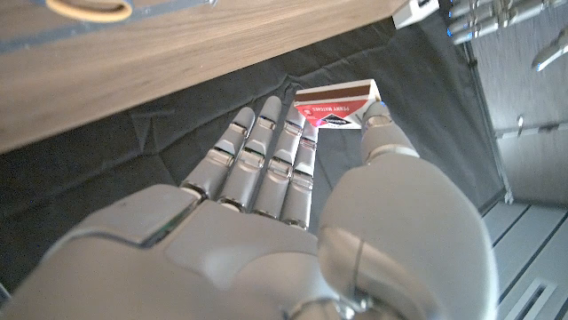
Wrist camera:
Prompt: Could you tell me how far apart pixel 81,123 and the table located at 177,44 really are?
a: 6.8 inches b: 18.6 inches c: 4.1 inches d: 11.3 inches
Response: d

Prompt: Can you measure pixel 313,69 to pixel 359,21?
a: 8.3 inches b: 17.7 inches
Response: a

Prompt: The table located at 177,44 — depth?
a: 24.2 inches b: 12.6 inches c: 46.4 inches
Response: b

Prompt: Pixel 520,52 is further than pixel 359,21 by how much?
a: 7.6 inches b: 11.0 inches
Response: b

